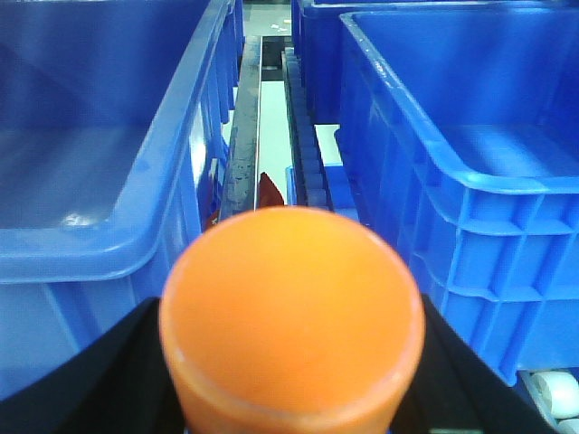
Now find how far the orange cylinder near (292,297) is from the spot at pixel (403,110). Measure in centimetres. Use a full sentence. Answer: As the crow flies, the spot at pixel (403,110) to the orange cylinder near (292,297) is 22.6 centimetres.
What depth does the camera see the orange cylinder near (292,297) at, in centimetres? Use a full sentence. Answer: The orange cylinder near (292,297) sits 7.9 centimetres from the camera.
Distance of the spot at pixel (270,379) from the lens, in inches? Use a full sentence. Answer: The z-distance from the camera to the spot at pixel (270,379) is 2.8 inches.
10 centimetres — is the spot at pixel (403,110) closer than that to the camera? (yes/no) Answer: No
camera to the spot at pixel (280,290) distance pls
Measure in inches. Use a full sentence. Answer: The spot at pixel (280,290) has a depth from the camera of 3.1 inches.
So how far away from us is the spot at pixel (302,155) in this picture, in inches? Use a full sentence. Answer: The spot at pixel (302,155) is at a depth of 21.7 inches.
